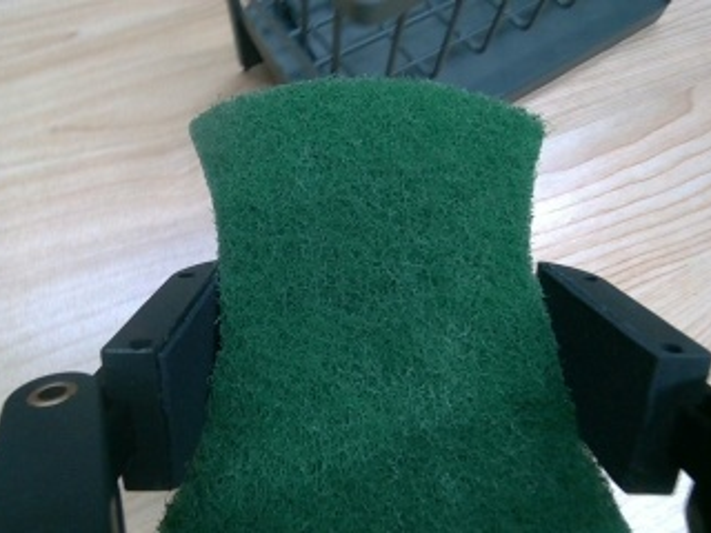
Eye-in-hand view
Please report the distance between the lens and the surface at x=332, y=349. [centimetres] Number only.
7.1

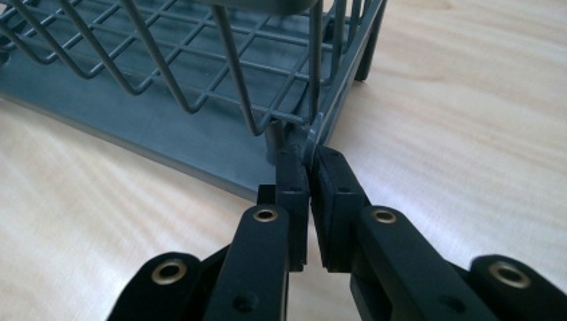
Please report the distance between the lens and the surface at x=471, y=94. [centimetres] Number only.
15.6

